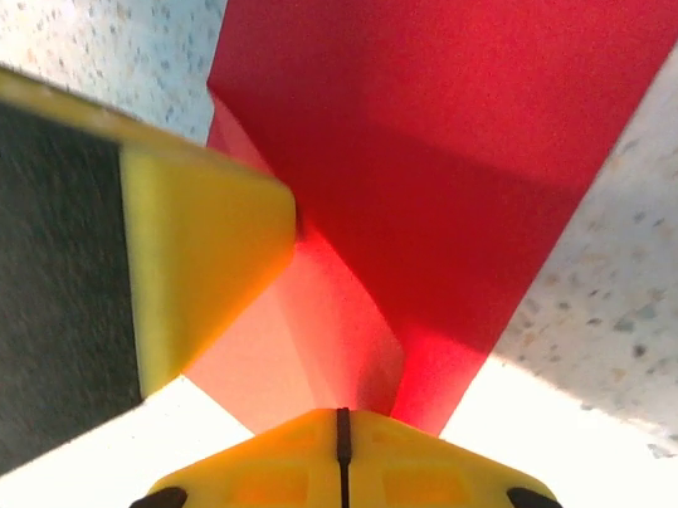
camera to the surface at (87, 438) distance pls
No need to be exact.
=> 21 cm.
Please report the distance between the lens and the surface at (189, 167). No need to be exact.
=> 6 cm.
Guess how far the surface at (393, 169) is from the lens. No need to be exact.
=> 11 cm.
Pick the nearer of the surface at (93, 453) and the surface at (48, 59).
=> The surface at (48, 59).
